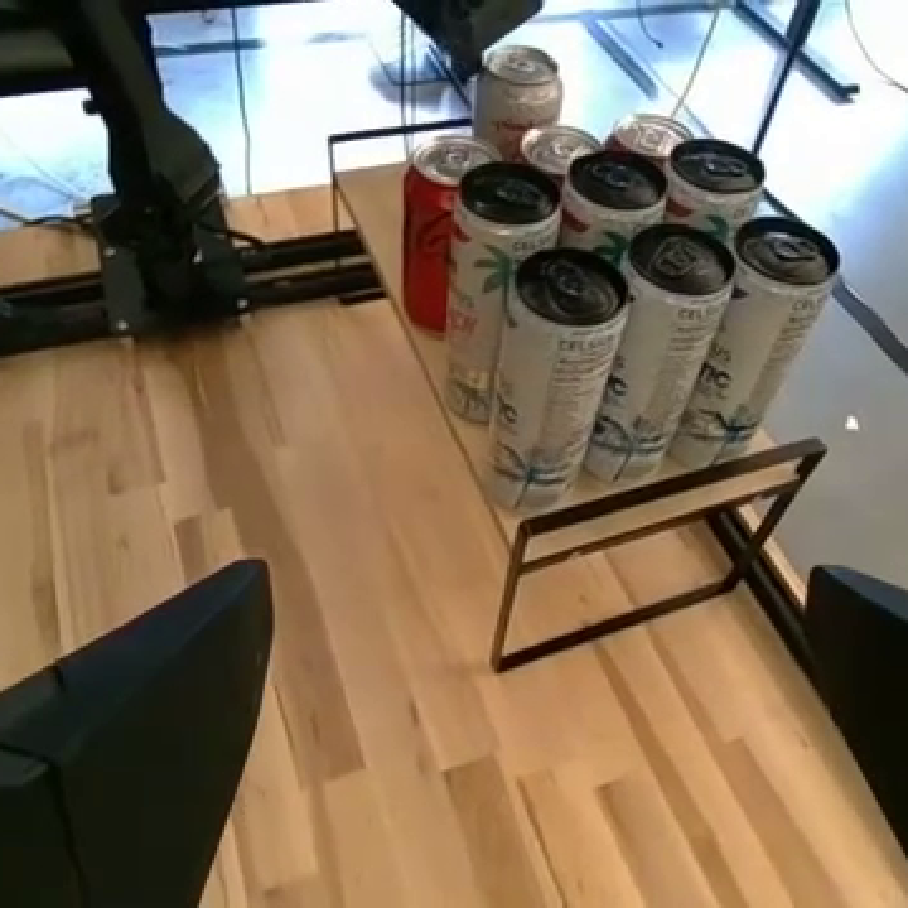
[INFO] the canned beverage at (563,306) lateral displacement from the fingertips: 26 millimeters right
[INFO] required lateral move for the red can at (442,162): left
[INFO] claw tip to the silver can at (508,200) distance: 353 millimeters
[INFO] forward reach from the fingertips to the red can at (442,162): 436 millimeters
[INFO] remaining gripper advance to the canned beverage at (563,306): 283 millimeters
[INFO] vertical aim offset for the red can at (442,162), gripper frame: 47 millimeters up
